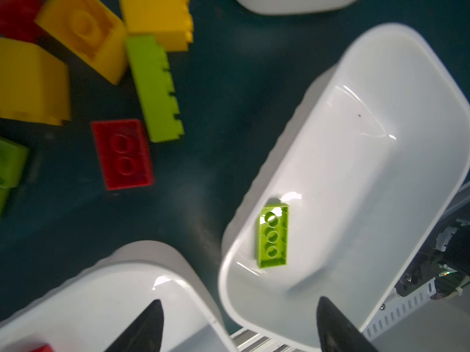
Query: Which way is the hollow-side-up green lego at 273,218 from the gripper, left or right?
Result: right
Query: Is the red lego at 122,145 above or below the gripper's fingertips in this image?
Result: above
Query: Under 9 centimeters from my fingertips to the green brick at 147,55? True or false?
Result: false
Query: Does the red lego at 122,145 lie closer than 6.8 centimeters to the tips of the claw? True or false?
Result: false
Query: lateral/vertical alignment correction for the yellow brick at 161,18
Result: 4.9 centimeters left, then 12.5 centimeters up
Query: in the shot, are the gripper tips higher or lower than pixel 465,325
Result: higher
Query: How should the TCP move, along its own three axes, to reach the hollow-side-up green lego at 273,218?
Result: 3.7 centimeters right, then 2.7 centimeters down, then 10.9 centimeters forward
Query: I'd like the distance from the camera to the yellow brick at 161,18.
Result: roughly 13.1 centimeters
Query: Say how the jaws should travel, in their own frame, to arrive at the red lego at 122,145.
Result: 8.9 centimeters left, then 4.9 centimeters up, then 9.2 centimeters forward
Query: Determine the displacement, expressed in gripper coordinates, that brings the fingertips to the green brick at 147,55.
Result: 6.0 centimeters left, then 10.5 centimeters up, then 9.8 centimeters forward
